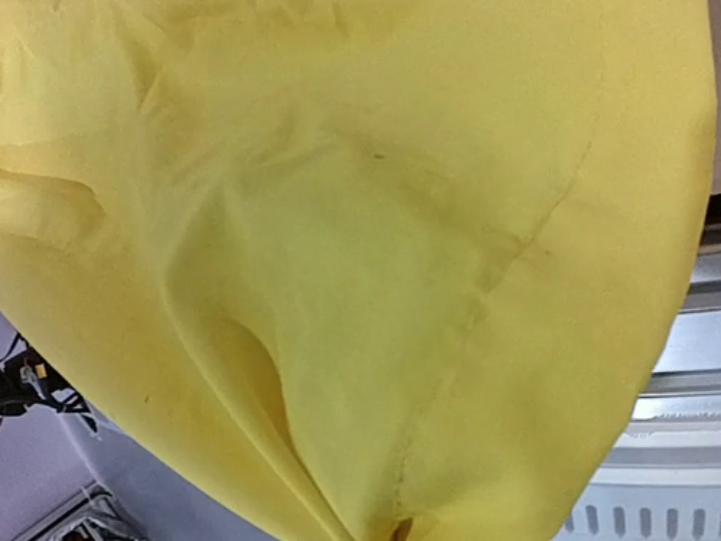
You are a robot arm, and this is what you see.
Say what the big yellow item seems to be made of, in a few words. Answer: Soft woven cloth
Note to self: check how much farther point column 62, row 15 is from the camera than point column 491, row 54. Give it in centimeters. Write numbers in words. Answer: ten centimetres
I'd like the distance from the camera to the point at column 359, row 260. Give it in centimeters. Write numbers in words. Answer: sixteen centimetres
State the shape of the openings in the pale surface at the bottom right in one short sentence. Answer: They are narrow, elongated slots with rounded ends.
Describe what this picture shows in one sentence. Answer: A large piece of yellow fabric with folds and creases fills most of the view, with a slotted pale surface at the lower right and dark cables at the lower left.
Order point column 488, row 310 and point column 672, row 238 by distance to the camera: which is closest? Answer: point column 672, row 238
